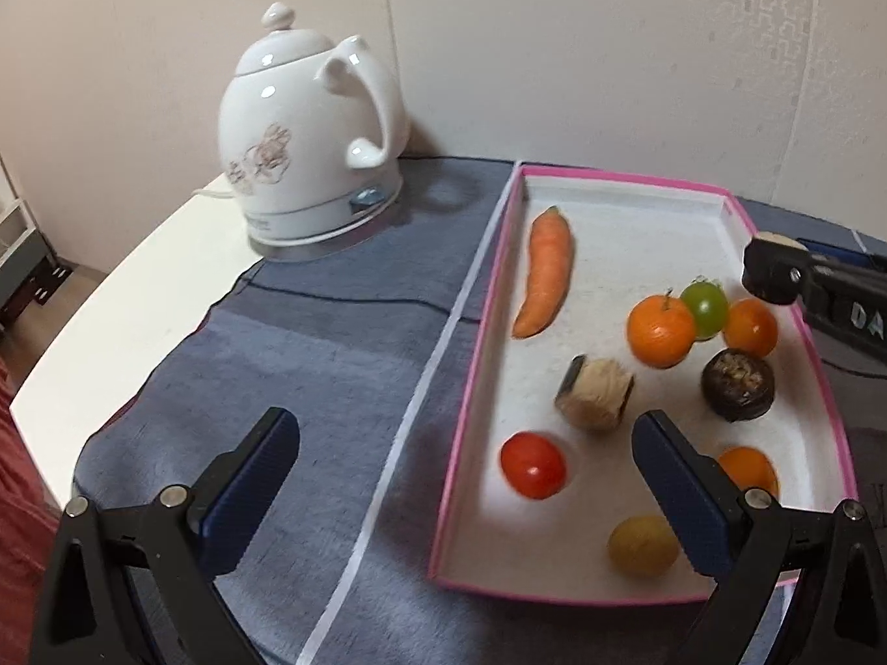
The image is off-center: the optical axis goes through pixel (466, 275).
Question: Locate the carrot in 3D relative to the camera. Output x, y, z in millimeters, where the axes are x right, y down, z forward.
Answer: 55, -37, 251

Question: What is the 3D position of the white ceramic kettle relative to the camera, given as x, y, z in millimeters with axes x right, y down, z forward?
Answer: -107, -126, 237

